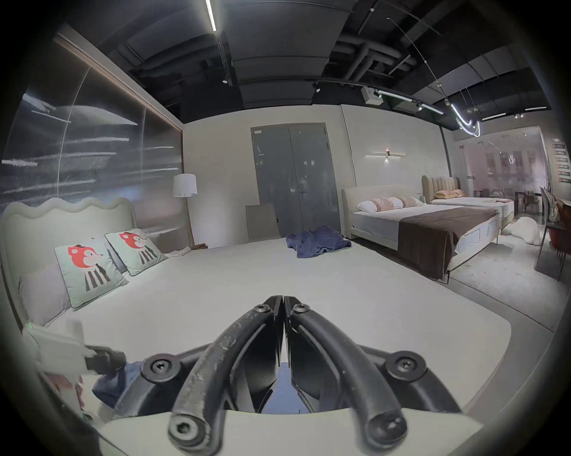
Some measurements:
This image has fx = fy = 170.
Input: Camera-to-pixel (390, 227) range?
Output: about 6 ft
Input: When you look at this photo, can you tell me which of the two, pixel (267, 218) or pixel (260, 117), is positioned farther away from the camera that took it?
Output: pixel (260, 117)
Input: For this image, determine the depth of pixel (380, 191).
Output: about 10 ft
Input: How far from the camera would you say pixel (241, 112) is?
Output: about 9 ft
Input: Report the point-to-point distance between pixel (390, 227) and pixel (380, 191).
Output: about 5 ft
